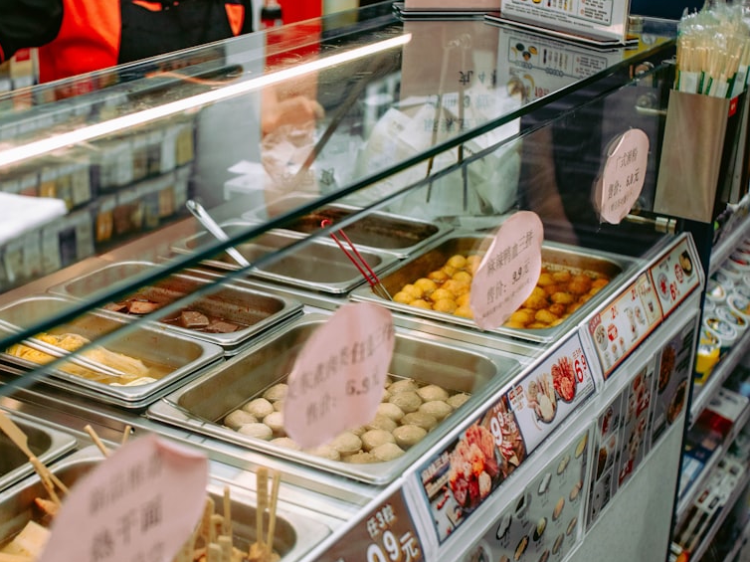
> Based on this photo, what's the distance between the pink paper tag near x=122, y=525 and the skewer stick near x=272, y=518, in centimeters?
24.1 cm.
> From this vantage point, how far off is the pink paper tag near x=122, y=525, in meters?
1.037 m.
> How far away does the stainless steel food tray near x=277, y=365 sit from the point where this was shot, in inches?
66.5 in.
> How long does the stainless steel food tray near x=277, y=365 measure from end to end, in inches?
15.1 in.
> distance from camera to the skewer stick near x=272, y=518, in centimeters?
125.3 cm.
